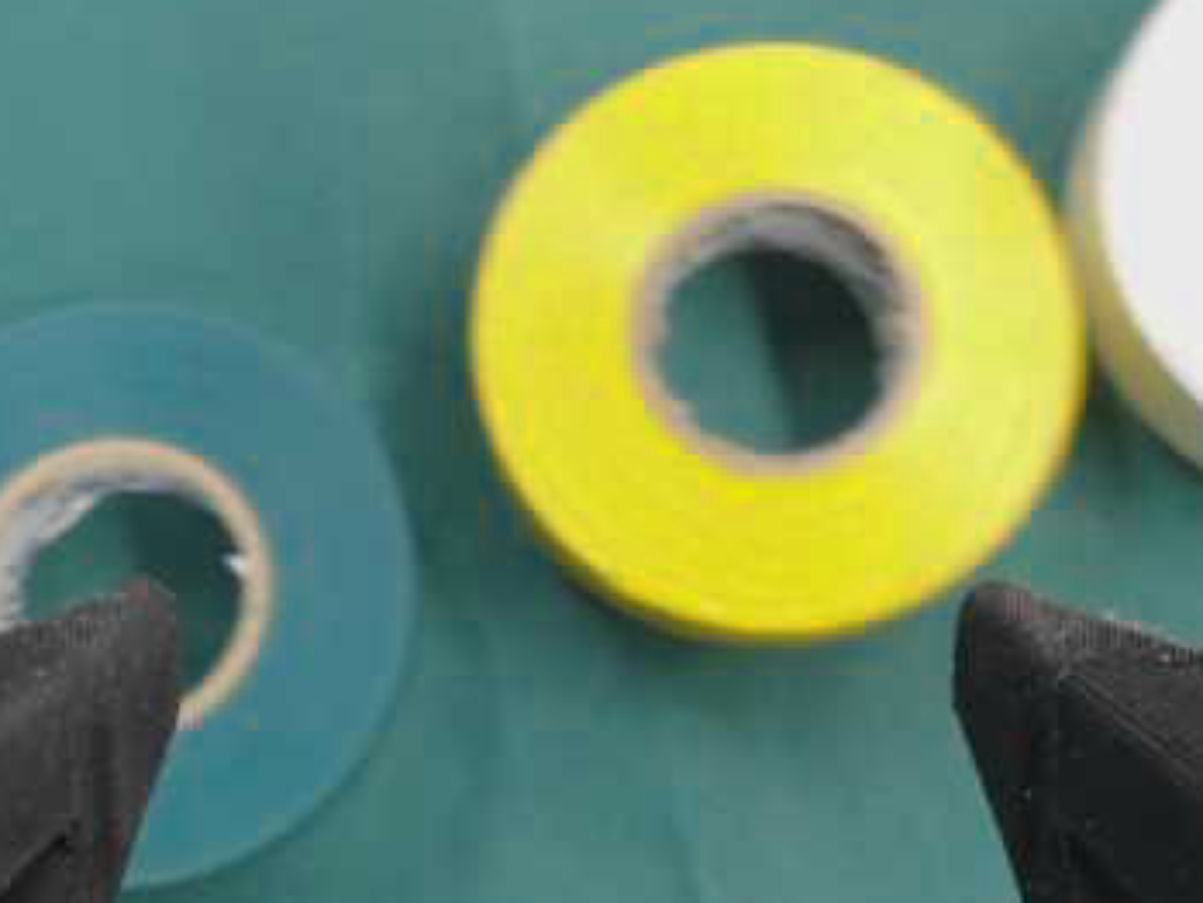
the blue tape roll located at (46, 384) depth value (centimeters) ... 26.8
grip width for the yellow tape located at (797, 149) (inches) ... 2.9
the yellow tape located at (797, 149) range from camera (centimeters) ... 27.1
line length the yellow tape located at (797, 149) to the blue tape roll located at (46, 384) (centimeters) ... 9.7
